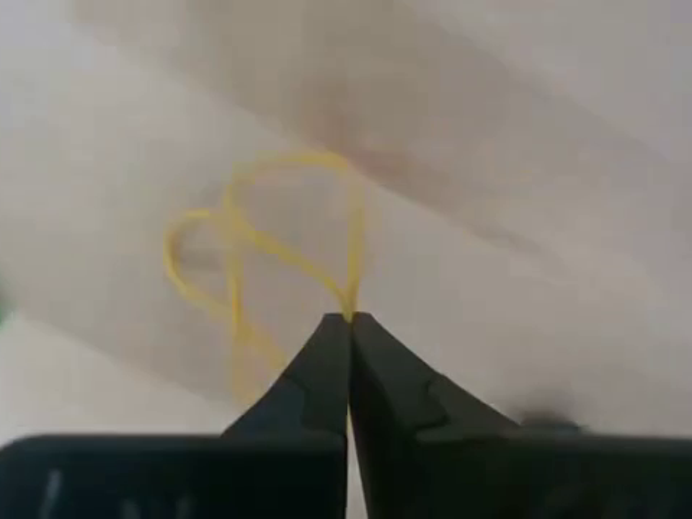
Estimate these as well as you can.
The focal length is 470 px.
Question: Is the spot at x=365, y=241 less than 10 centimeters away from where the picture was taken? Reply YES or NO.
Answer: NO.

